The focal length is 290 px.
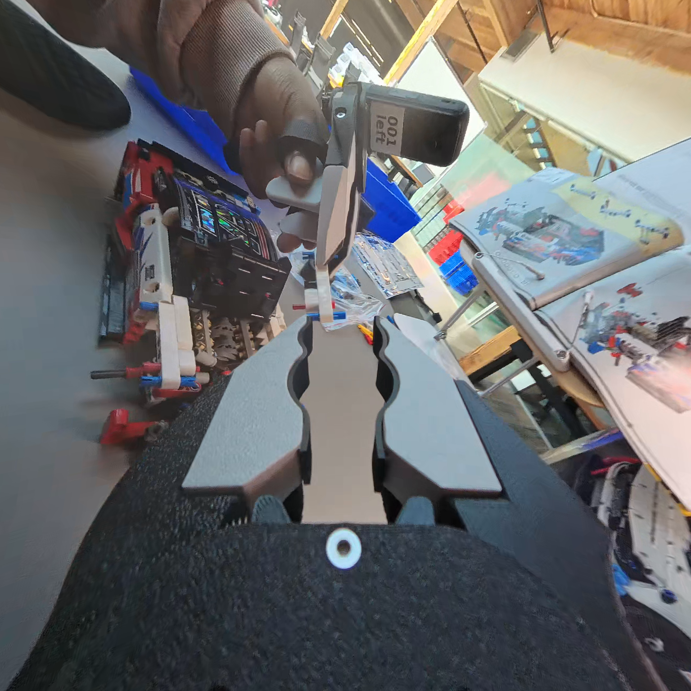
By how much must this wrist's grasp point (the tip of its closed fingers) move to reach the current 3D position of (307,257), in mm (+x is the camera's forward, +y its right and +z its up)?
(117, -35, 67)

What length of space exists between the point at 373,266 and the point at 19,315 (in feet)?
1.636

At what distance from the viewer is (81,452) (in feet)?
0.467

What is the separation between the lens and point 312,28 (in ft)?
14.007

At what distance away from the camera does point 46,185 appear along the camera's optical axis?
8.50 inches

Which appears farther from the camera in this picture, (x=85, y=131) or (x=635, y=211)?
(x=635, y=211)

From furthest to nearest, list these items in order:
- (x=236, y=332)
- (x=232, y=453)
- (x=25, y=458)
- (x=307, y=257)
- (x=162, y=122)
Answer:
1. (x=162, y=122)
2. (x=307, y=257)
3. (x=236, y=332)
4. (x=25, y=458)
5. (x=232, y=453)

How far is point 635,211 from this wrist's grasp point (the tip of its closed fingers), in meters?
0.489

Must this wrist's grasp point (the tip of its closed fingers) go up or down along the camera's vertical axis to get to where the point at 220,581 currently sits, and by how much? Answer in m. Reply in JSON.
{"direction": "down", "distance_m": 0.052}

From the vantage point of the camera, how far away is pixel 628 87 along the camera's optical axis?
3.356 m

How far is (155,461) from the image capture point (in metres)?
0.068

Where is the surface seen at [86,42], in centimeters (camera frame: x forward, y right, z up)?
(23.5, -21.0, 24.6)

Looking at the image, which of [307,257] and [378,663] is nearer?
[378,663]

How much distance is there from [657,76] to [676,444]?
519.6 centimetres

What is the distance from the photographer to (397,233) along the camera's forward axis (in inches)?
32.53

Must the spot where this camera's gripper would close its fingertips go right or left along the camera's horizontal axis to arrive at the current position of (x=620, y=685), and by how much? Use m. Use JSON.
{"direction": "right", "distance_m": 0.035}

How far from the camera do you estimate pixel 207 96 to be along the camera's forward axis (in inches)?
9.37

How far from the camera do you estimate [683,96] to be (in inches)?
117.86

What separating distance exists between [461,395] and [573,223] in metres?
0.493

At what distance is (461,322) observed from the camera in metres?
4.006

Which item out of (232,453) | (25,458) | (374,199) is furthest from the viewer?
(374,199)

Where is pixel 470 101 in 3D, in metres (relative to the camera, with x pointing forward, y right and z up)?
(3.373, 1.455, 2.837)

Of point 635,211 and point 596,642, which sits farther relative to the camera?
point 635,211

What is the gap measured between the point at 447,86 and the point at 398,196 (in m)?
2.514

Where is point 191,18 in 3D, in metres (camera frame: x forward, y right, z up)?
(0.209, -0.111, 0.236)

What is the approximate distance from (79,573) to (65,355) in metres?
0.160

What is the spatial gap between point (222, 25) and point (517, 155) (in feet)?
19.466
